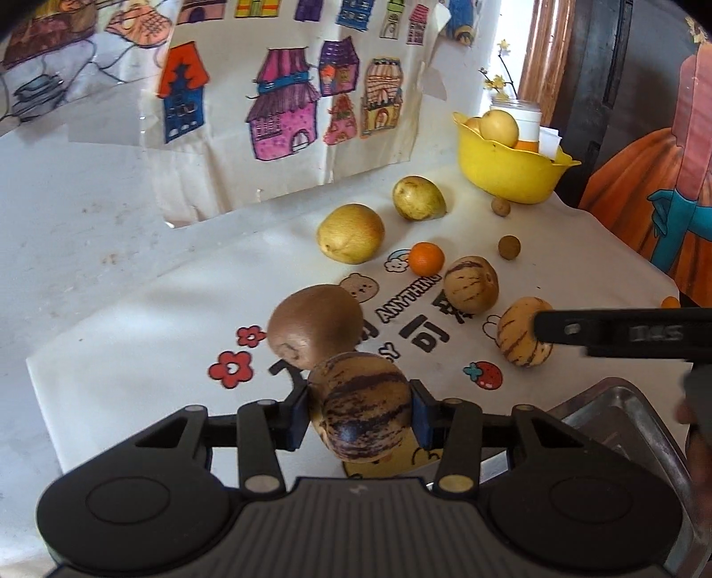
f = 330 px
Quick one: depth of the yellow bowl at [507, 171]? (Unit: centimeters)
approximately 40.9 cm

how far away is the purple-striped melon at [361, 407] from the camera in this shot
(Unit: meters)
approximately 0.118 m

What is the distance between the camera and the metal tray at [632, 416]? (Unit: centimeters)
approximately 19.8 cm

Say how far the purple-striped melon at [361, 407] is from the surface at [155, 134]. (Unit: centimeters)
approximately 24.5 cm

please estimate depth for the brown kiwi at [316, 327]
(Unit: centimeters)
approximately 19.3 cm

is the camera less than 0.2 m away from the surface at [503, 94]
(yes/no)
no

